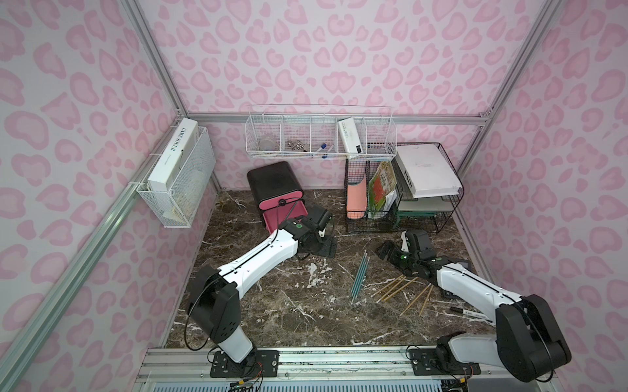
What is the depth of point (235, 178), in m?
1.220
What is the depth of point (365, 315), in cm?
84.3
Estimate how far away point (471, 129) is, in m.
1.032
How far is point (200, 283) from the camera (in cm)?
45.0
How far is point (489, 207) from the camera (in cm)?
102.2
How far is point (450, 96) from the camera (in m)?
0.928
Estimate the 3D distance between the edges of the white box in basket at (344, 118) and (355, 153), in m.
0.136
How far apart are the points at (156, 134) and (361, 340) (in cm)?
97.1
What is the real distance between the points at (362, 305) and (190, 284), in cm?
64.7
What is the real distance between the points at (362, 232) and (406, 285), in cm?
27.5
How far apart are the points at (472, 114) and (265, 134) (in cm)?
83.5
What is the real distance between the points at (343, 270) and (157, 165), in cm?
70.5
